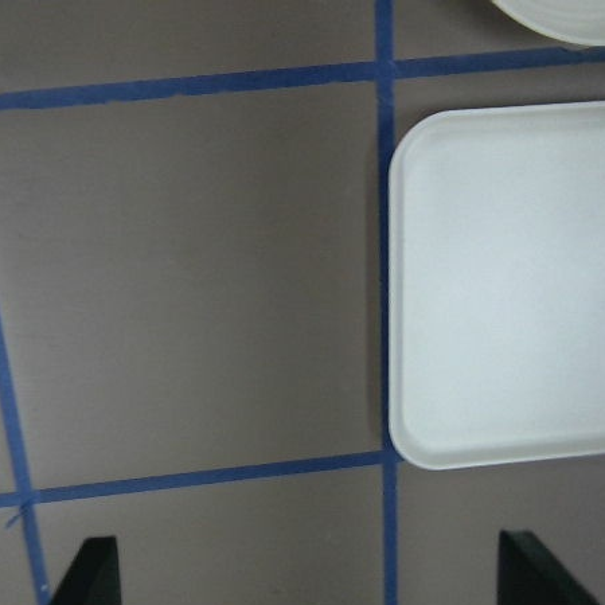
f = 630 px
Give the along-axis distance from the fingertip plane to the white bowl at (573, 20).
Around 8.0 inches.
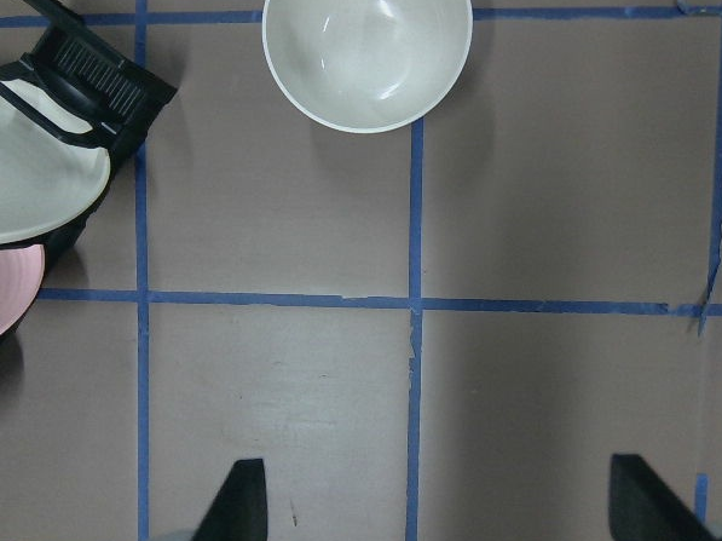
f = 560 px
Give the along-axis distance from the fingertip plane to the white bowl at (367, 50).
Around 12.5 inches.
